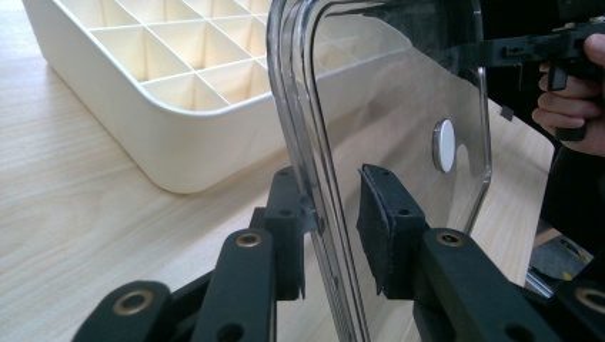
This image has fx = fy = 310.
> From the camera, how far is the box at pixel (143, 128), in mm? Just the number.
168
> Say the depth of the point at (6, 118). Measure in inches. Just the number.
7.8
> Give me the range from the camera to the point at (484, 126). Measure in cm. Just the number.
33.2
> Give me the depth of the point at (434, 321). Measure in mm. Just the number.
65
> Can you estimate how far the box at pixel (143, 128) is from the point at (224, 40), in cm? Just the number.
13.8
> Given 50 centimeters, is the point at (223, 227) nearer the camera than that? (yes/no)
yes
